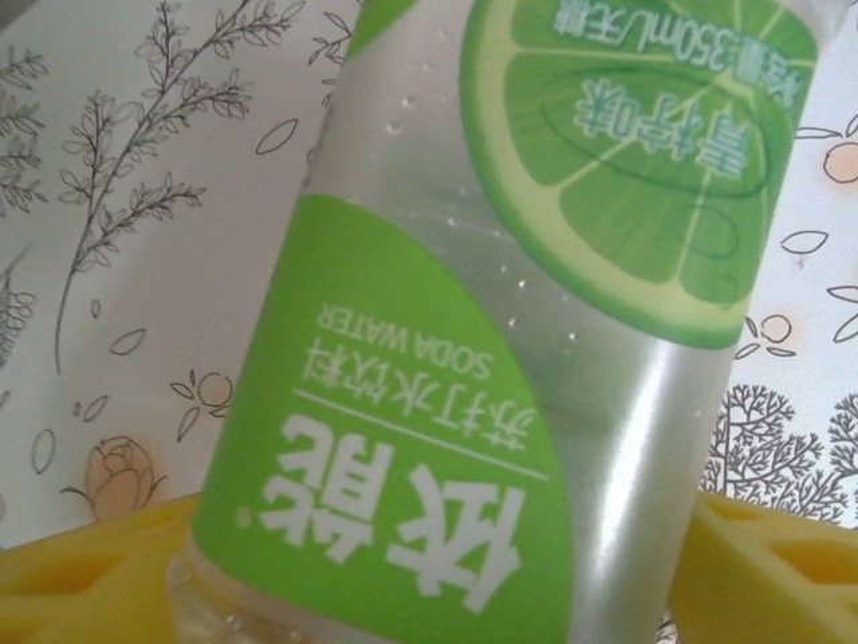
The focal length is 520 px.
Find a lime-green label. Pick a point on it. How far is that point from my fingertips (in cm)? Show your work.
Where the fingertips would meet: pixel (443, 514), depth ≈ 9.4 cm
Lime-green label: pixel (402, 416), depth ≈ 5.1 cm
Forward = object depth − fingertip depth = 5.1 − 9.4 = -4.3 cm
Right of the fingertips ≈ -0.5 cm
Down from the fingertips ≈ -2.5 cm
Straight-line distance = √(forward² + right² + down²) = √((-4.3)² + (-0.5)² + (-2.5)²) = 5.0 cm
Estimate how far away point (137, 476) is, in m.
0.113
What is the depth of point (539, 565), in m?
0.049
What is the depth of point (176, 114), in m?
0.119
